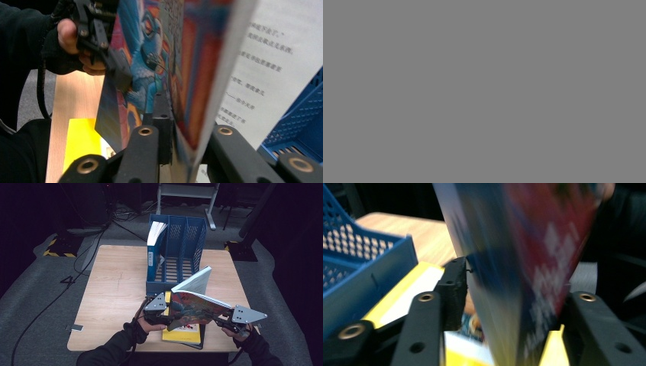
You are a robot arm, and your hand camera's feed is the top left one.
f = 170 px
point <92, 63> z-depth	0.226 meters
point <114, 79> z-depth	0.169 meters
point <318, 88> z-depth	0.282 meters
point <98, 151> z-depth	0.210 meters
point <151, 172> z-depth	0.050 meters
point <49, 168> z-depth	0.226 meters
